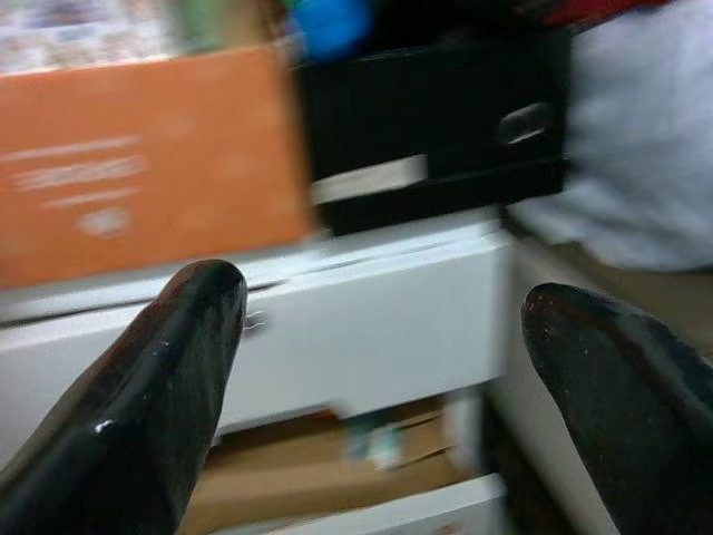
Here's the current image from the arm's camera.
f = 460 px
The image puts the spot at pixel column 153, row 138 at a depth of 11 inches.
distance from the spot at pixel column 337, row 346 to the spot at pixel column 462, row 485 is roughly 10 inches
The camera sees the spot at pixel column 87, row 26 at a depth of 11 inches.
